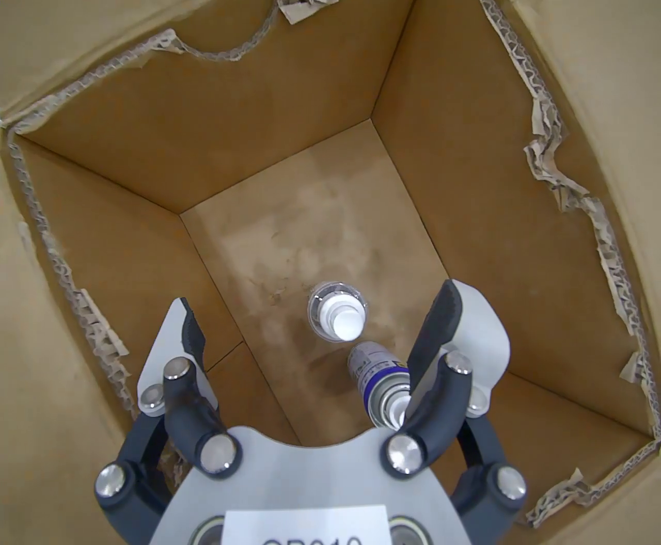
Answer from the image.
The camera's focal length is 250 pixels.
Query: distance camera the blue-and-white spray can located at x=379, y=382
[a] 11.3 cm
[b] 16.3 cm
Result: b
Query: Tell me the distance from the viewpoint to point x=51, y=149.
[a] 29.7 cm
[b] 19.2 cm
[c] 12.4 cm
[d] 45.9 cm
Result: c
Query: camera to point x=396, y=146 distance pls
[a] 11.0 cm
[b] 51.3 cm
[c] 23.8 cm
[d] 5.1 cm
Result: c
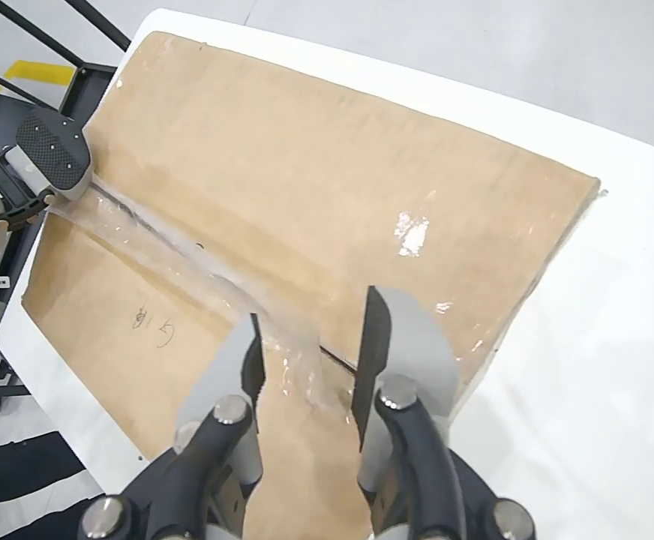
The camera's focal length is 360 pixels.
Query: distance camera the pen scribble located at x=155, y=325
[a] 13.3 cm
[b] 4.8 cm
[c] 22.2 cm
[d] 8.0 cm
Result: c
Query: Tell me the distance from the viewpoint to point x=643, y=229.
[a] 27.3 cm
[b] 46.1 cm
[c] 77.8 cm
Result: a
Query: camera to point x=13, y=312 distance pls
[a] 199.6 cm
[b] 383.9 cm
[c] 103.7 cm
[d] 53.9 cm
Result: d
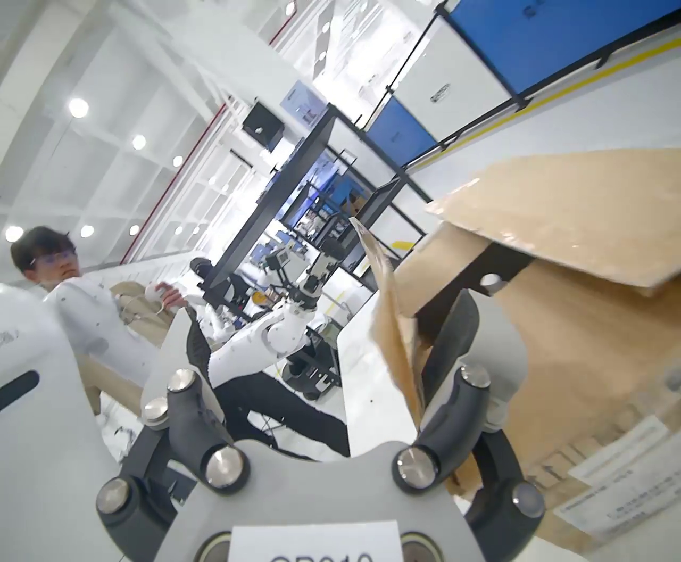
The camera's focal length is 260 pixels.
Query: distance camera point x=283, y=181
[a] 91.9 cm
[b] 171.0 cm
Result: a
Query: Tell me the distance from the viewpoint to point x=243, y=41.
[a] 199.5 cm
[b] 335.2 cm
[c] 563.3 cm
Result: b
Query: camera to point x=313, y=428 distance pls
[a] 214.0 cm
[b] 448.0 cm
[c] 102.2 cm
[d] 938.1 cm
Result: c
